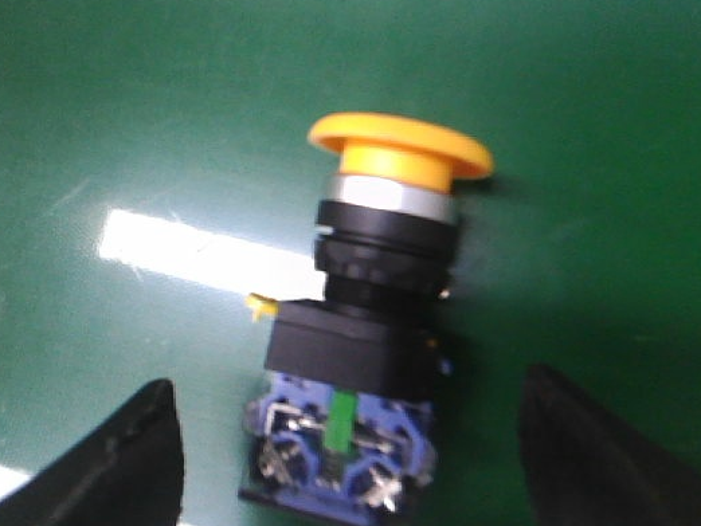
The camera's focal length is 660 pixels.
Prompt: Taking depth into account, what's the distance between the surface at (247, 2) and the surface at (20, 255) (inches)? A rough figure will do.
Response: Somewhere around 3 inches.

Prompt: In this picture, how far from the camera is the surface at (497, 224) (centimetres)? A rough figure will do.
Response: 15 centimetres from the camera.

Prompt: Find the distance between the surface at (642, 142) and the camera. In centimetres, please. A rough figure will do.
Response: Around 15 centimetres.

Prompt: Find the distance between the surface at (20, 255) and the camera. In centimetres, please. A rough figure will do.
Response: That's 17 centimetres.

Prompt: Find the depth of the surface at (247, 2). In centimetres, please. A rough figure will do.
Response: Roughly 17 centimetres.

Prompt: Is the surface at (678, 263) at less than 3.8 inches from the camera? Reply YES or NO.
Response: NO.

